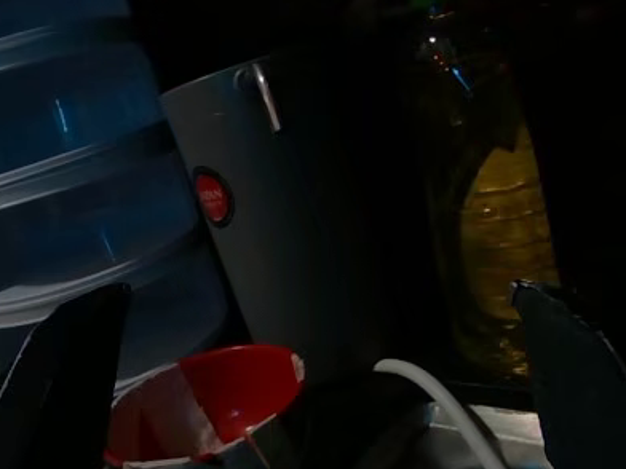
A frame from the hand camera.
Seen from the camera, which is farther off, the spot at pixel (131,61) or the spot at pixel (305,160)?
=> spot at pixel (131,61)
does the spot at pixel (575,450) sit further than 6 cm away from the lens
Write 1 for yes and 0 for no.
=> 1
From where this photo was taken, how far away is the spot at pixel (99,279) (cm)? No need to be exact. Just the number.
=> 53
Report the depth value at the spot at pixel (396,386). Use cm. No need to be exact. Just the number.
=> 47
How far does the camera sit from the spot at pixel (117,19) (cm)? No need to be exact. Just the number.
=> 55
